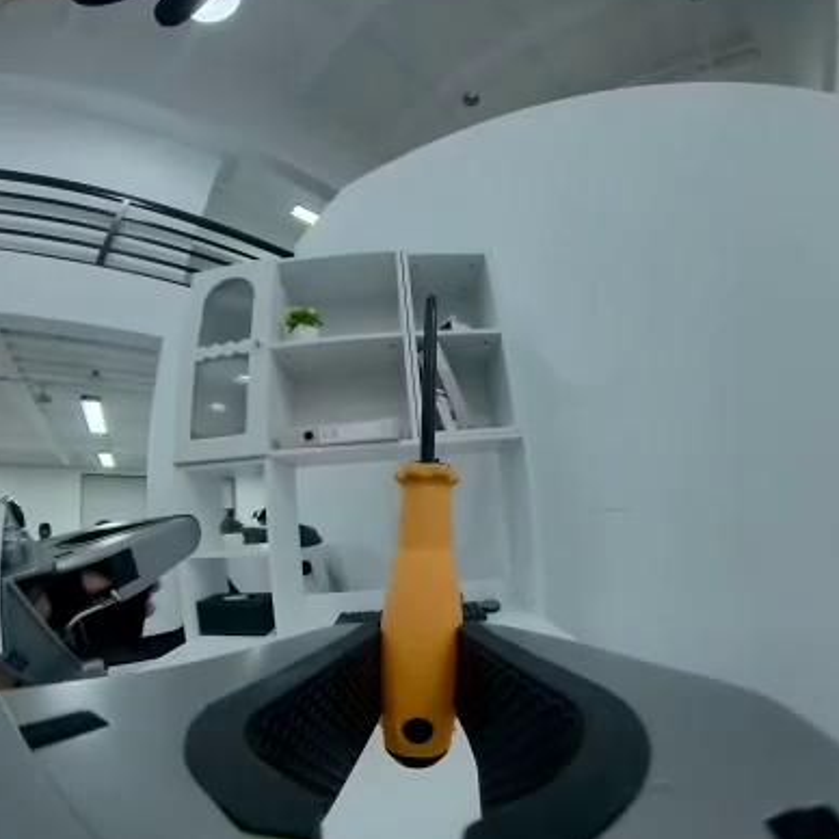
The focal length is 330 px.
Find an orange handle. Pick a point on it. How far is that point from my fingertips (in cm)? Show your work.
Where the fingertips would meet: at (407, 614), depth ≈ 10.7 cm
Orange handle: at (420, 626), depth ≈ 9.8 cm
Ahead = object depth - fingertip depth = 9.8 - 10.7 = -0.9 cm
Right of the fingertips ≈ 0.5 cm
Down from the fingertips ≈ 0.0 cm
Distance = √(ahead² + right² + down²) = √((-0.9)² + 0.5² + 0.0²) = 1.0 cm
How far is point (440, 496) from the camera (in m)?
0.110
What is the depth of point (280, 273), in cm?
96.3
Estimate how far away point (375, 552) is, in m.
1.686
